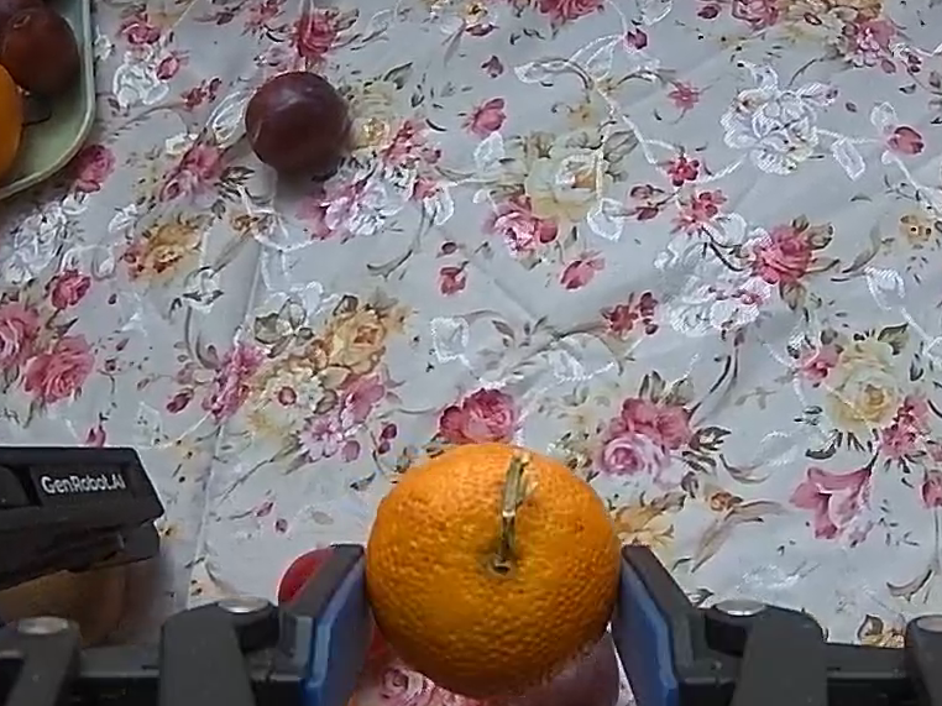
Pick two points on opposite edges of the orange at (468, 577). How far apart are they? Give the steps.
True span: about 3.5 cm
Edge pixels: (380, 625), (604, 505)
Span in pixels = sqrt((604 - 380)^2 + (625 - 505)^2) = 254 px
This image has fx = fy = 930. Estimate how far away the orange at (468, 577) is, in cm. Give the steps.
Distance = focal length * true span / span in pixels = 930 * 3.5 / 254 = 12.8 cm
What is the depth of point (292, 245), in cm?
32.1
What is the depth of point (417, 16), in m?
0.355
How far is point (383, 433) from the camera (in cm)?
29.1
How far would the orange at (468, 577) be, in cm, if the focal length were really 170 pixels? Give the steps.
Distance = focal length * true span / span in pixels = 170 * 3.5 / 254 = 2.3 cm
